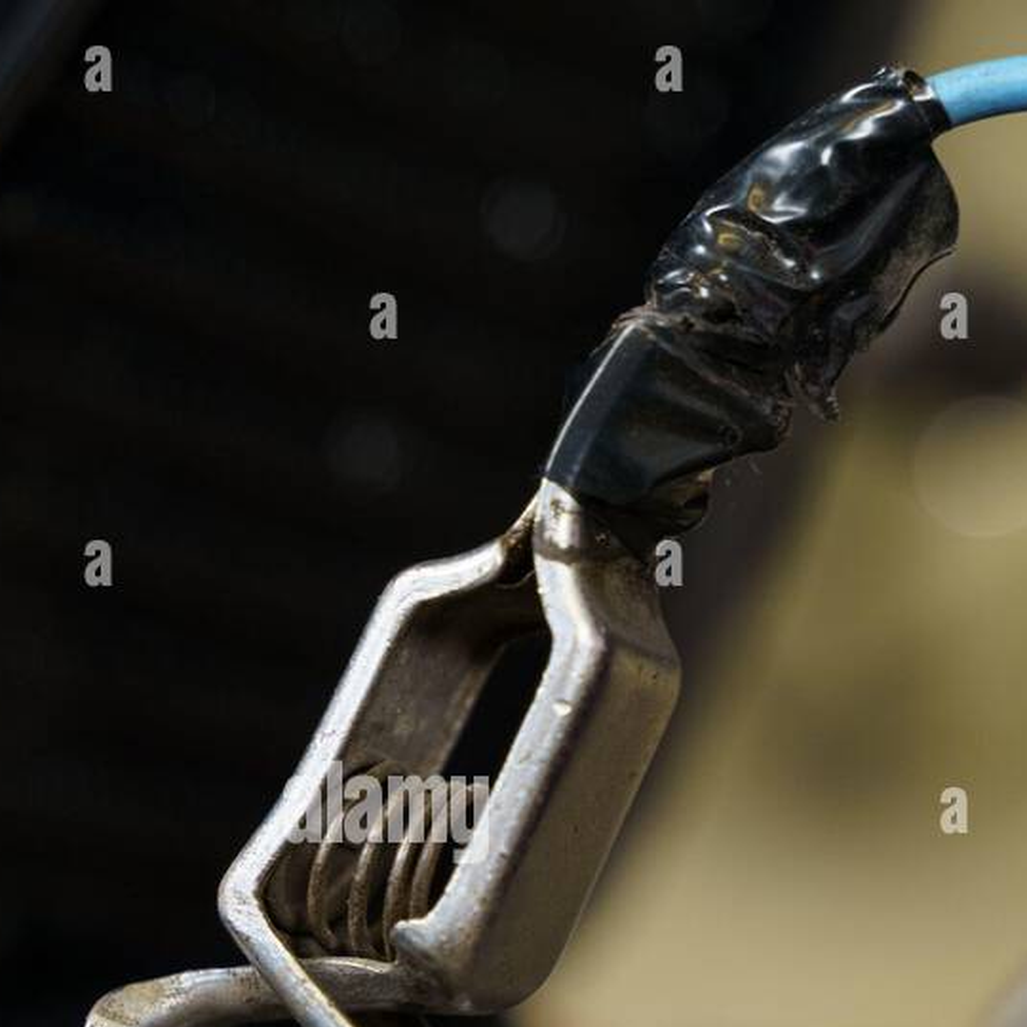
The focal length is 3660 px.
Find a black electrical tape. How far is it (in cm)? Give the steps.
Location: (759, 303)
Edge pixels: (592, 501), (932, 96)
Size in pixels = sqrt((932 - 592)**2 + (501 - 96)**2) = 529 px
Actual size ~ 3.3 cm
Depth = focal length * actual size / size in pixels = 3660 * 3.3 / 529 = 22.8 cm
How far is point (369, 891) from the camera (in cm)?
23.8
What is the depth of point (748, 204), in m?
0.231
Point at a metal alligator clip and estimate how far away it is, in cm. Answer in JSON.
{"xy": [402, 921], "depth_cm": 23.4}
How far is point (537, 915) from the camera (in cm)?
23.1
